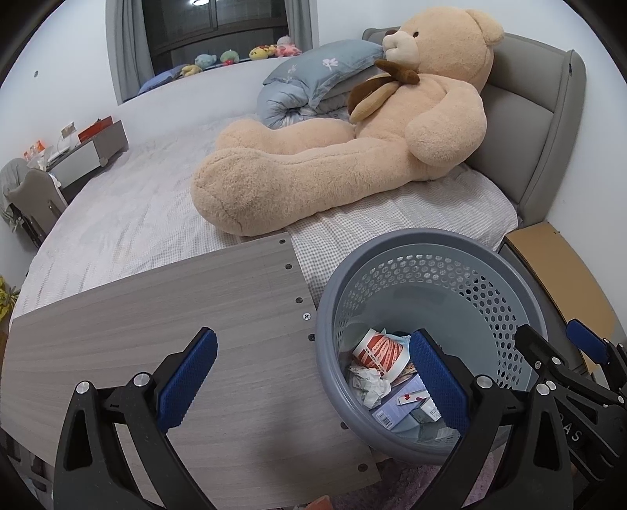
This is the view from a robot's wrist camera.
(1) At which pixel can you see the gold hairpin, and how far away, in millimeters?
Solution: not in this picture
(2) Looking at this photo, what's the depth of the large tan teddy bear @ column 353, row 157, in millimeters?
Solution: 487mm
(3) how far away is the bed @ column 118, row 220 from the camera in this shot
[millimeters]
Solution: 584mm
